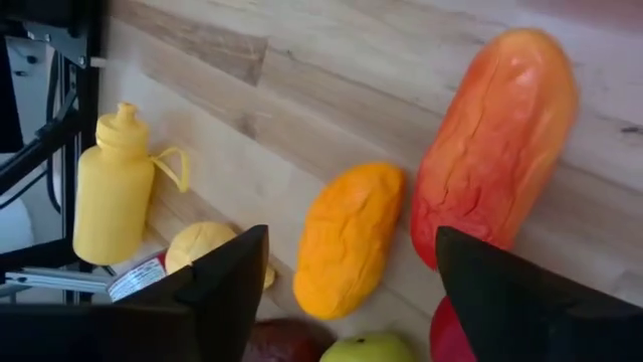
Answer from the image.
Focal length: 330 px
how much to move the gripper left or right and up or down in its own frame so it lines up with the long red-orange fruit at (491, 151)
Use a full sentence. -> The sideways and vertical offset from the gripper's axis to the long red-orange fruit at (491, 151) is 5.9 cm to the right and 2.1 cm up.
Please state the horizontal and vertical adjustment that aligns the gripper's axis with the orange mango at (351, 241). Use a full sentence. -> To center the orange mango at (351, 241) on the tool axis, the gripper moves 0.6 cm to the right and 4.4 cm down.
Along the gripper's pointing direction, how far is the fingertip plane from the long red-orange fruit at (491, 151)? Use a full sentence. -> Moving straight along its axis, the tool tip reaches the level of the long red-orange fruit at (491, 151) after 3.3 cm.
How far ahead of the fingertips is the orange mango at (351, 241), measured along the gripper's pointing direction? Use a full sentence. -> The orange mango at (351, 241) lies ahead of the gripper tips, along the gripper axis, by 7.0 cm.
